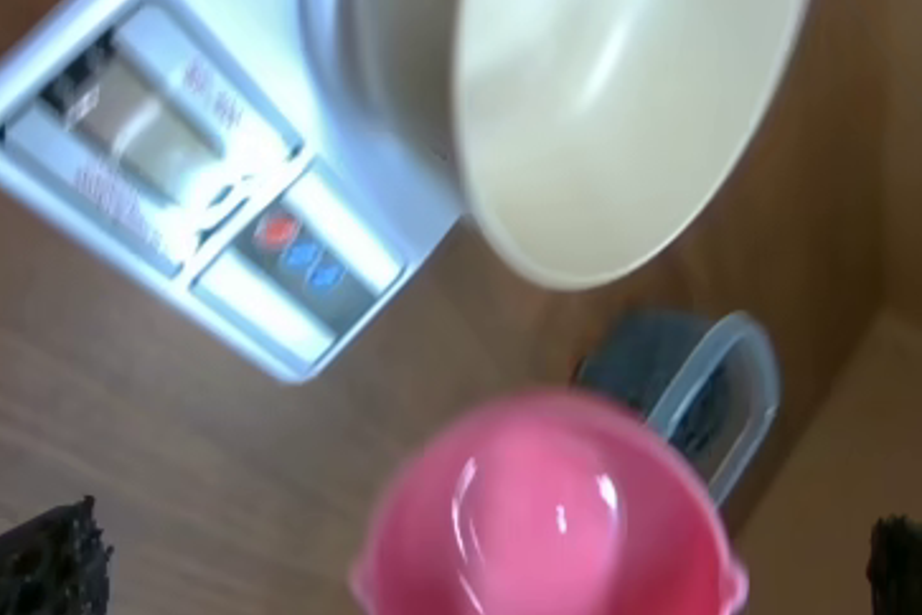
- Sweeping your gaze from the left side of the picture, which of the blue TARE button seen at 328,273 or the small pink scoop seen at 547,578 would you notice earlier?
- the blue TARE button
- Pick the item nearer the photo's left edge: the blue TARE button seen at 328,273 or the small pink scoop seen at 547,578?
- the blue TARE button
